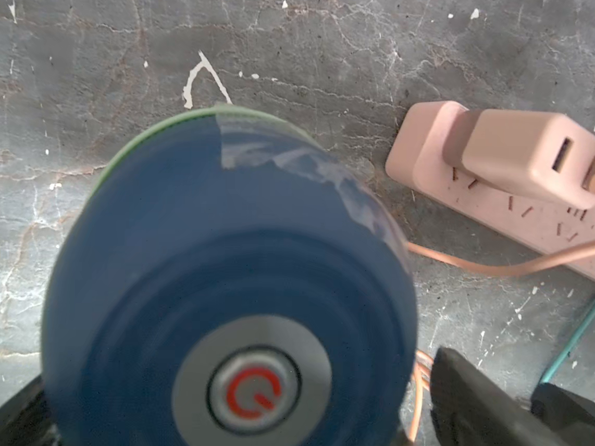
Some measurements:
The forward distance from the fingertips along the gripper's pointing direction to the pink power strip located at column 552, row 227 is 10 cm.
To center on the pink plug adapter located at column 499, row 164, the arm must translate right.
The along-axis distance from the fingertips to the pink plug adapter located at column 499, row 164 works out to 7 cm.
The side-to-side move that centers the gripper on the pink power strip located at column 552, row 227 is 17 cm right.
